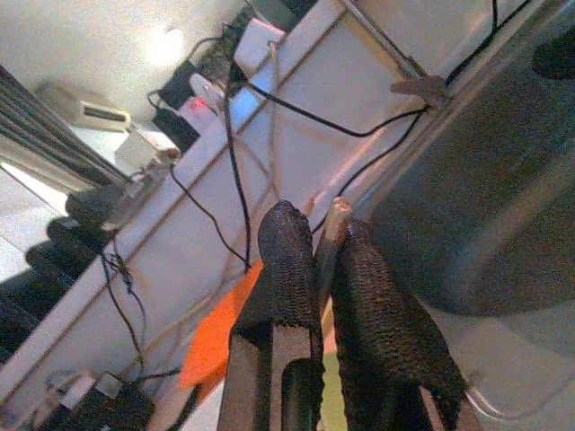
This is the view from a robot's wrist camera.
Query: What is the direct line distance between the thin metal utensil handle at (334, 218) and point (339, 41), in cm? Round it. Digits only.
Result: 53
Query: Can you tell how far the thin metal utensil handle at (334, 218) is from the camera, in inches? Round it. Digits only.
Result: 3
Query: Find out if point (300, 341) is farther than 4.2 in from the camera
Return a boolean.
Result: false
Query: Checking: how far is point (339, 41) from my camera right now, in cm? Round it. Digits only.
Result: 54
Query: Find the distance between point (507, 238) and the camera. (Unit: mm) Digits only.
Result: 491
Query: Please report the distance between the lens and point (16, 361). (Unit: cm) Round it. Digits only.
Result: 60
